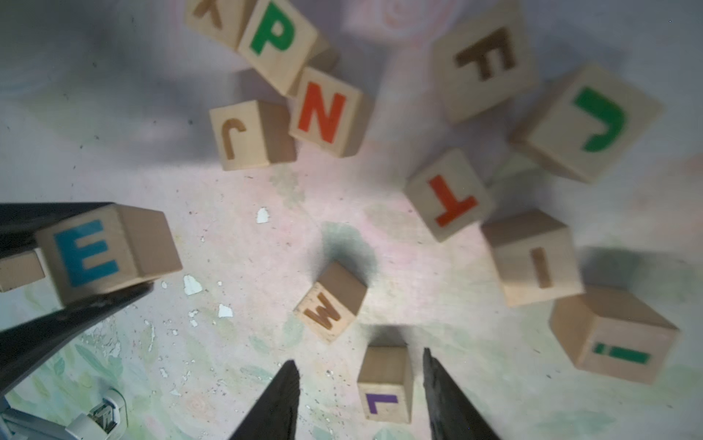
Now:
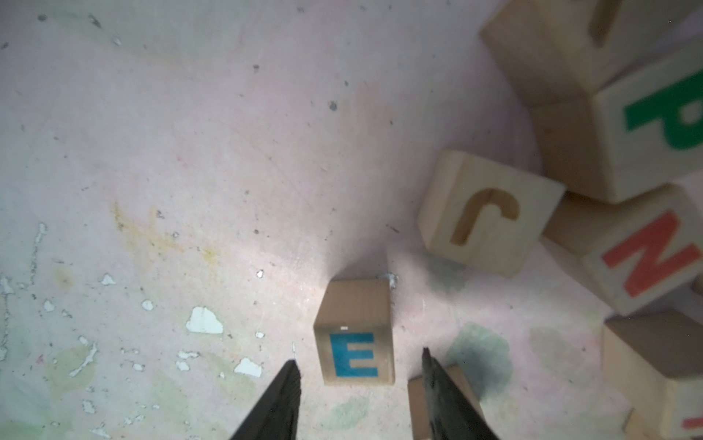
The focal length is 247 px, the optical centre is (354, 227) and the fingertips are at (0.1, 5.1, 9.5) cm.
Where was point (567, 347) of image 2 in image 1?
[397, 213]
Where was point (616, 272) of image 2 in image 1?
[312, 132]
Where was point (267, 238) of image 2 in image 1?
[196, 215]
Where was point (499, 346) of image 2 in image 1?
[352, 233]
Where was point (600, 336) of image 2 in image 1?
[408, 194]
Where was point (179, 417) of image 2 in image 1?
[206, 365]
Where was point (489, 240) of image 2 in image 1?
[243, 148]
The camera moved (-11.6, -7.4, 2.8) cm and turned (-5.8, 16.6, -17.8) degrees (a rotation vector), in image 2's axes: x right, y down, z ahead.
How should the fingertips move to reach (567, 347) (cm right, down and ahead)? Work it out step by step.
Match in image 1: (397, 213)
Lens distortion: small
Corrected for the turn = (397, 213) rotated by (5.8, -16.6, 17.8) degrees = (332, 191)
Disparity in x = 332 - 567 = -235 px
Pixels from centre = 332 - 354 = -22 px
Depth = (focal length × move right - pixels from centre × move ahead) / disparity = (247 × (-11.6) - (-22) × 2.8) / (-235) = (-2865.2 - (-61.6)) / (-235) = -2803.6 / (-235) = 11.9 cm
Right of the camera ≈ 10.2 cm
Down from the camera ≈ 5.4 cm
From the fingertips = (right, down, depth) - fingertips = (10.2, 5.4, 11.9) - (0.1, 5.1, 9.5) = (10.1, 0.3, 2.4) cm
Between the fingers? no
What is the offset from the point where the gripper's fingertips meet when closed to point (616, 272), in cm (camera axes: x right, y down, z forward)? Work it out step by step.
Match in image 1: (312, 132)
Lens distortion: small
Corrected for the turn = (312, 132) rotated by (5.8, -16.6, 17.8) degrees = (270, 72)
Disparity in x = 270 - 616 = -346 px
Pixels from centre = 270 - 354 = -84 px
Depth = (focal length × move right - pixels from centre × move ahead) / disparity = (247 × (-11.6) - (-84) × 2.8) / (-346) = (-2865.2 - (-235.2)) / (-346) = -2630 / (-346) = 7.6 cm
Right of the camera = (x - centre x) × depth / focal length = (616 - 354) × 7.6 / 247 = 8.1 cm
Down from the camera = (y - centre y) × depth / focal length = (272 - 227) × 7.6 / 247 = 1.4 cm
From the fingertips = (right, down, depth) - fingertips = (8.1, 1.4, 7.6) - (0.1, 5.1, 9.5) = (8.0, -3.7, -1.9) cm
Between the fingers? no
